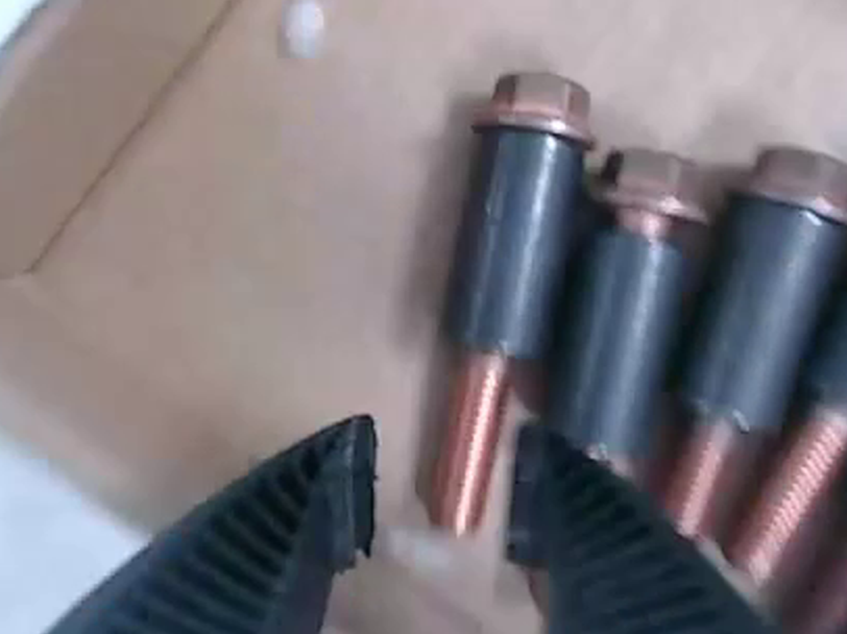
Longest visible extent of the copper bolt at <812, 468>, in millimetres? 32mm.
